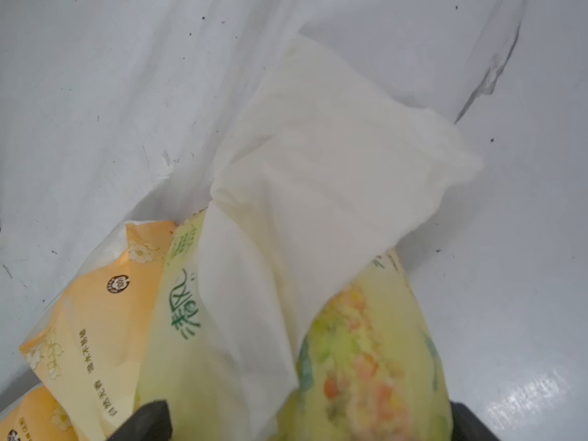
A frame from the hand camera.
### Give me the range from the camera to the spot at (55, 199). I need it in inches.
Roughly 10.2 in

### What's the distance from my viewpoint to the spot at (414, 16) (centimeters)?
Roughly 17.3 cm

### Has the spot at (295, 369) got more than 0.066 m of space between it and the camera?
Yes

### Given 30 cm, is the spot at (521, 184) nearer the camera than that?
Yes

